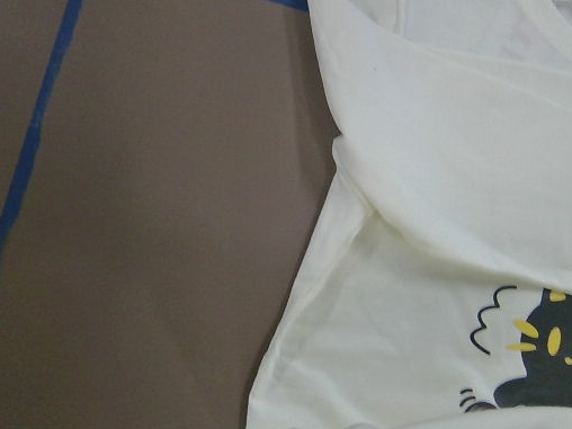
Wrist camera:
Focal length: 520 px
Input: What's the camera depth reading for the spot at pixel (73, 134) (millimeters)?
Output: That's 346 mm.
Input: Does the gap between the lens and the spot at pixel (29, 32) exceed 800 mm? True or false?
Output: false
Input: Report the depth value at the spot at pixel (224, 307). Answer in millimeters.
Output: Looks like 344 mm.
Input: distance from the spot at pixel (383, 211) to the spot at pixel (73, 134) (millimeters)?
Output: My estimate is 214 mm.
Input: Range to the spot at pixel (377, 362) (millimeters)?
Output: Depth: 352 mm.
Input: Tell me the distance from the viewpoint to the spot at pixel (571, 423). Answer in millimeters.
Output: Estimated at 326 mm.
